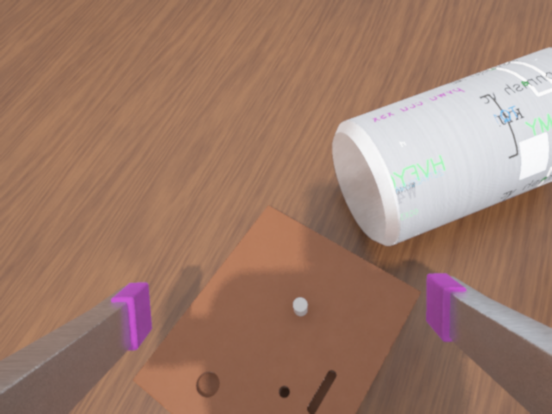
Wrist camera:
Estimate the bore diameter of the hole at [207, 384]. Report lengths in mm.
11 mm
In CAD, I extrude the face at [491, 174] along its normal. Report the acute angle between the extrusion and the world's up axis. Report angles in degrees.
57°
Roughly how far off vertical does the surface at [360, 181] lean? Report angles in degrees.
0°
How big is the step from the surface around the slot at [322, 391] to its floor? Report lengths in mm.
7 mm
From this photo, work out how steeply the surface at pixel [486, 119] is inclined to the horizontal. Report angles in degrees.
15°
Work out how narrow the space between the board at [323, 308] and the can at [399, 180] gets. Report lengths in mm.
11 mm
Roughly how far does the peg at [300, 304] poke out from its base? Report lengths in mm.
8 mm
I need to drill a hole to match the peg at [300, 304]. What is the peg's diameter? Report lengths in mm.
7 mm
